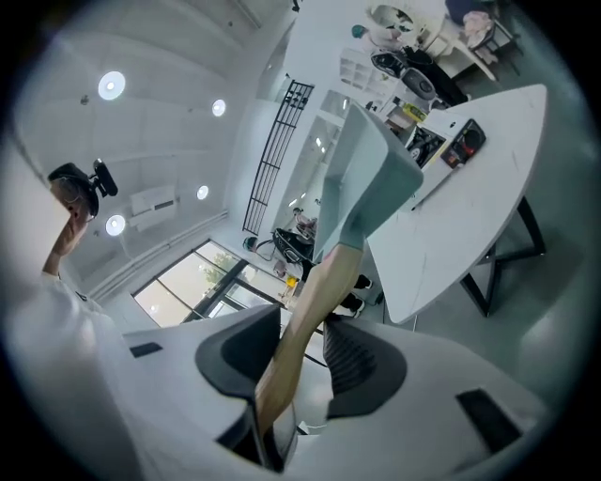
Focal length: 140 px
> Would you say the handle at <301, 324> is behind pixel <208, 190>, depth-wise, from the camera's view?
no
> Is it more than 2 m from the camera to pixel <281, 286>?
yes
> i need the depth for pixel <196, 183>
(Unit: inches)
approximately 159.5 in
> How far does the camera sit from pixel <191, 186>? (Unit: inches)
approximately 152.5 in
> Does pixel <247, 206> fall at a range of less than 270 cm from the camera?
no
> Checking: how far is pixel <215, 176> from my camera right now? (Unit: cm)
approximately 467.6 cm
